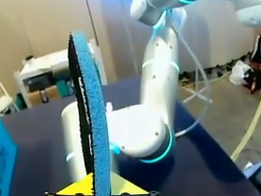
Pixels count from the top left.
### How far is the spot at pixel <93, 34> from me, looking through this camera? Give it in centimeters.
208.0 cm.

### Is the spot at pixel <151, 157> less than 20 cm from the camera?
Nope.

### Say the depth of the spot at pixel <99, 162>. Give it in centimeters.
8.5 cm.

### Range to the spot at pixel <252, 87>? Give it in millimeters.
1989 mm.

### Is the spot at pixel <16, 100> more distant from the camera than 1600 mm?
Yep.

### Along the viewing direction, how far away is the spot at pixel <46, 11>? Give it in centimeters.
187.4 cm.

